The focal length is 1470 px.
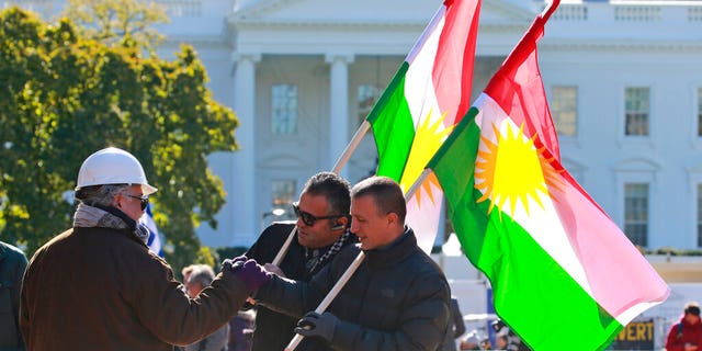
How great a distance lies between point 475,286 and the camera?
852 inches

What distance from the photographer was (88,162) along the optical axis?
5637 mm

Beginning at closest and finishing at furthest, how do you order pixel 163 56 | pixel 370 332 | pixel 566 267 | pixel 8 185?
pixel 370 332 → pixel 566 267 → pixel 8 185 → pixel 163 56

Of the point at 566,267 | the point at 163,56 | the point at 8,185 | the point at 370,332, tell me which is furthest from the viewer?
the point at 163,56

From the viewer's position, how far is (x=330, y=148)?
5022cm

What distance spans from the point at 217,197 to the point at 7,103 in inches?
184

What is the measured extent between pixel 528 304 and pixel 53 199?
20.9 m

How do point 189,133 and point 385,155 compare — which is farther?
point 189,133

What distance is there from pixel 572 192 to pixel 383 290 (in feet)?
4.63

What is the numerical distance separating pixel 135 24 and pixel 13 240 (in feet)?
51.6

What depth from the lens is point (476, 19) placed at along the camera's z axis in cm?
764

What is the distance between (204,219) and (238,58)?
847 inches

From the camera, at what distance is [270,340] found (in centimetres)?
630

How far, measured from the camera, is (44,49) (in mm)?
26094

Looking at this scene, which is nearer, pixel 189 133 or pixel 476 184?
pixel 476 184

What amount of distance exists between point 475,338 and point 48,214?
39.3ft

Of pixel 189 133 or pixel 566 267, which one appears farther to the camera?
pixel 189 133

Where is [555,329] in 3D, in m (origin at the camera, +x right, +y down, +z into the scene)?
(0.87, 0.65, 6.22)

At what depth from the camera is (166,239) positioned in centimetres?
2783

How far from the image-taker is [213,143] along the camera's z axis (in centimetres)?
2781

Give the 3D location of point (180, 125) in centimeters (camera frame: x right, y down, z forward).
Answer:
(-317, -93, 2731)

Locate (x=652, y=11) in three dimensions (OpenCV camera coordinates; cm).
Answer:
(1116, -608, 5441)

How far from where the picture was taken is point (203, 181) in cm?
2756
